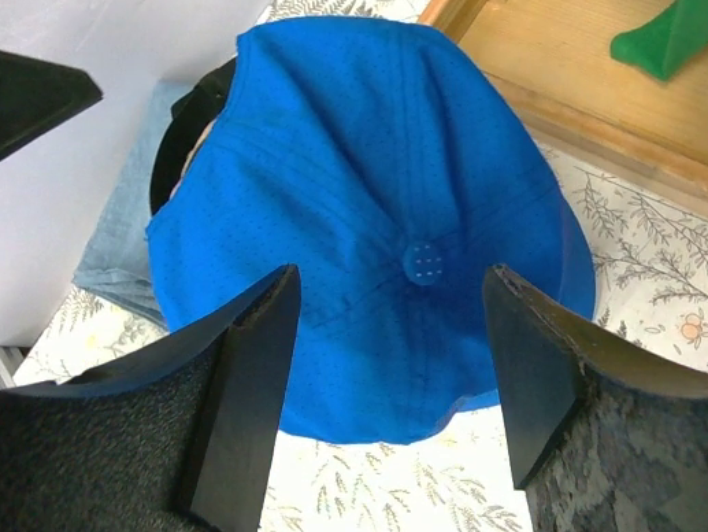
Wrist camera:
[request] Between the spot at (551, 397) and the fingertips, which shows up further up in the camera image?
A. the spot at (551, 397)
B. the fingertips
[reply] B
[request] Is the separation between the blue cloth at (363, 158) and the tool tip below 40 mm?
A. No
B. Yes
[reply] A
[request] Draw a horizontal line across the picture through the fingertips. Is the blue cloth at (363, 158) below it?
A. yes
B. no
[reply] B
